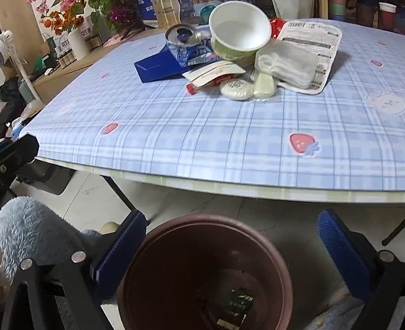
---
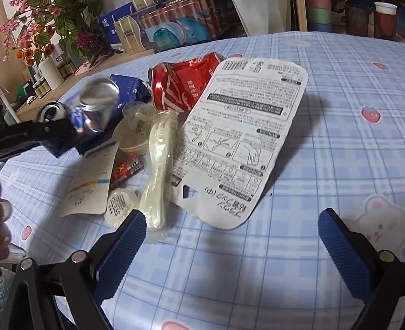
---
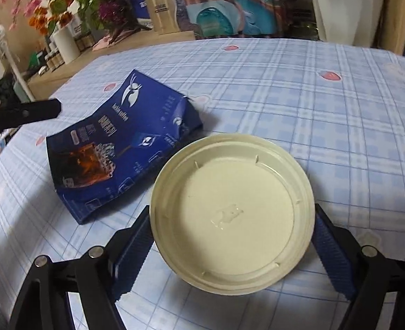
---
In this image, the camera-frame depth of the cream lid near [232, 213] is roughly 117 millimetres.
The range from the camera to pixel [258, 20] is 329 millimetres.
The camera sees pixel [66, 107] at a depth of 359 millimetres.
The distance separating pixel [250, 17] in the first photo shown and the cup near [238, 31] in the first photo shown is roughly 28 millimetres.
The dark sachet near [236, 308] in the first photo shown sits 424 millimetres from the camera.
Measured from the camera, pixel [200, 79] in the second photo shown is 244 millimetres away.
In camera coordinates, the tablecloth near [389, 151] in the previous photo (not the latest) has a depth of 143 millimetres.
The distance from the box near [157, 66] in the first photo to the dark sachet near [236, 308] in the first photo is 533 millimetres.
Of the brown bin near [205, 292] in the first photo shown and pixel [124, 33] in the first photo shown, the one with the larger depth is pixel [124, 33] in the first photo shown.
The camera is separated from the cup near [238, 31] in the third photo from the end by 254 millimetres.
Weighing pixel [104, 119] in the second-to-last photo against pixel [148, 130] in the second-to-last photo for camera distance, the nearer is pixel [104, 119] in the second-to-last photo.
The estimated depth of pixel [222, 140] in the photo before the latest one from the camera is 193 millimetres.
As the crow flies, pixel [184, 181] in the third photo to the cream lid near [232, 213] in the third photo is 35 millimetres.
